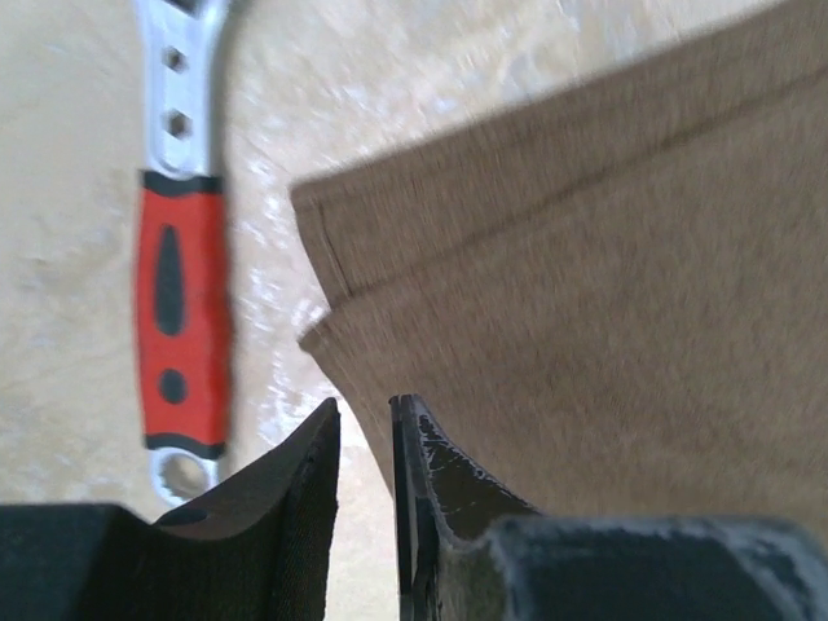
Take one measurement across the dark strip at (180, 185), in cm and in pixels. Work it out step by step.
Physical size ≈ 2.7 cm
Edge pixels: (143, 182), (223, 189)
Size in the image = √((223 − 143)² + (189 − 182)²) = 80 px
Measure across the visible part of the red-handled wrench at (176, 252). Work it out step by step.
Physical size ≈ 3.2 cm
Edge pixels: (137, 253), (227, 252)
Size in the image = √((227 − 137)² + (253 − 252)²) = 90 px
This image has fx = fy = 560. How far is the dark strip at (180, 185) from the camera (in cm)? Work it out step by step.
Depth = focal length × physical size ÷ size in the image = 560 × 2.7 ÷ 80 = 18.9 cm
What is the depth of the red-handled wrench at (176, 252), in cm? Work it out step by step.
Depth = focal length × physical size ÷ size in the image = 560 × 3.2 ÷ 90 = 19.9 cm
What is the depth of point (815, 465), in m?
0.192
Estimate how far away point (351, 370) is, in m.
0.213
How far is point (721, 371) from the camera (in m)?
0.191
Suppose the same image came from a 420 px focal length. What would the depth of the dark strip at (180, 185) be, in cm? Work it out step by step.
Depth = focal length × physical size ÷ size in the image = 420 × 2.7 ÷ 80 = 14.2 cm
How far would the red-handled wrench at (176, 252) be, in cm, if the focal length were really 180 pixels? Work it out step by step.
Depth = focal length × physical size ÷ size in the image = 180 × 3.2 ÷ 90 = 6.4 cm
